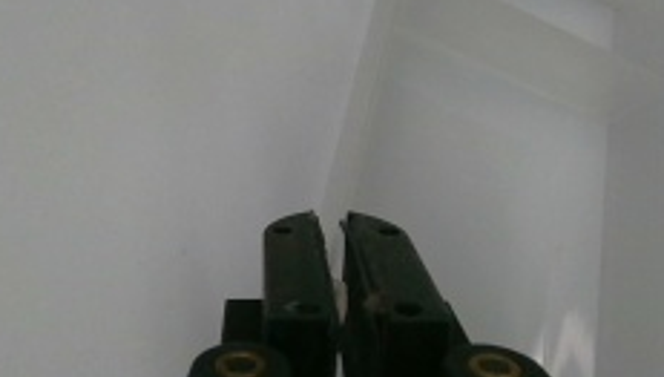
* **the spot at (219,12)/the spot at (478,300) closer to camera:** The spot at (478,300)
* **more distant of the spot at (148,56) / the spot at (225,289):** The spot at (148,56)
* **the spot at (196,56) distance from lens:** 15.6 centimetres
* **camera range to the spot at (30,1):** 15.3 centimetres
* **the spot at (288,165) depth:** 14.8 centimetres
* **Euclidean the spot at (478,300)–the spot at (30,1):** 12.9 centimetres
